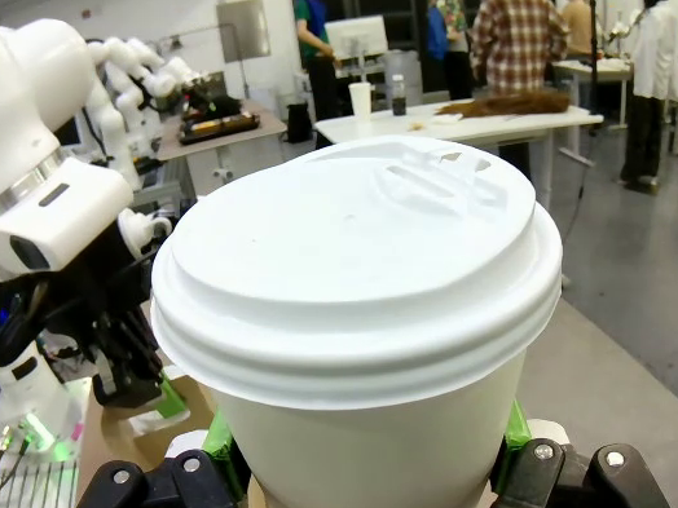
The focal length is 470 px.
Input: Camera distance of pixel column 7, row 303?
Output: Looks like 23 cm.
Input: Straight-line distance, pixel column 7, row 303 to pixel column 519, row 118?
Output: Roughly 196 cm in a straight line.
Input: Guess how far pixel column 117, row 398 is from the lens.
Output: Depth: 28 cm.
